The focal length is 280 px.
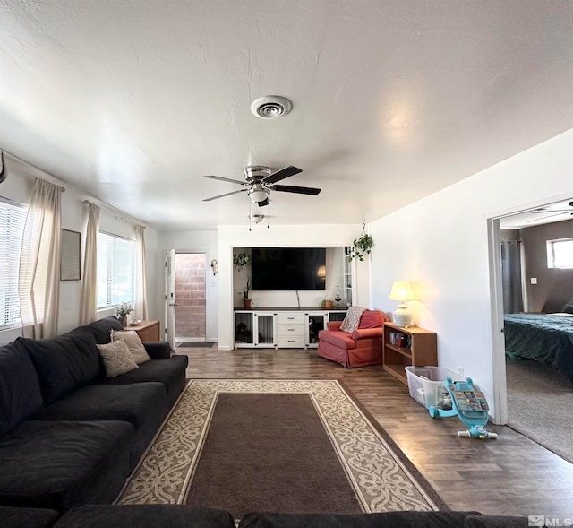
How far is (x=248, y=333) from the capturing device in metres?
6.04

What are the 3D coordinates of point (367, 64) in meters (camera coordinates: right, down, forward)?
(0.39, -0.97, 1.38)

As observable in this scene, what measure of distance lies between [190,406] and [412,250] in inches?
141

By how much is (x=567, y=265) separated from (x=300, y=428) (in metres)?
6.21

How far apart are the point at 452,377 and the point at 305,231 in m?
3.54

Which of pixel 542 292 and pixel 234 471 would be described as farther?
pixel 542 292

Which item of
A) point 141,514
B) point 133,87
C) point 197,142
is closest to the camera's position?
point 141,514

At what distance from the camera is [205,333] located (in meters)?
6.57

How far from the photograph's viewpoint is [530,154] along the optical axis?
2.34 metres

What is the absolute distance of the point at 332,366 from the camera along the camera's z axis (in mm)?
4656

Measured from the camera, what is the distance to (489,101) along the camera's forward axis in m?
1.67

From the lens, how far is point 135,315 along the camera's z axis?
5.04 meters

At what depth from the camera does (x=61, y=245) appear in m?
3.22

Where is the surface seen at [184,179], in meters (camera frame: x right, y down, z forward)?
(-1.08, -0.89, 2.99)

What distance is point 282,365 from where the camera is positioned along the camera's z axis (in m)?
4.70

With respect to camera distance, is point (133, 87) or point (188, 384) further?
point (188, 384)

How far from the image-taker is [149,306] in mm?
5969

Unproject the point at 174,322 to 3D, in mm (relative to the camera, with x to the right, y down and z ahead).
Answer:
(-2352, 1218, 5914)

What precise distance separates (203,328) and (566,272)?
25.1ft

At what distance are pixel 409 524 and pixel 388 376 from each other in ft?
11.6

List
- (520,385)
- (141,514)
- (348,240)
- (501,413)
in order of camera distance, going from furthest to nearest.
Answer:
(348,240) > (520,385) > (501,413) > (141,514)

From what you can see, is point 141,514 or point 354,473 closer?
point 141,514

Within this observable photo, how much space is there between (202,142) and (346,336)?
148 inches
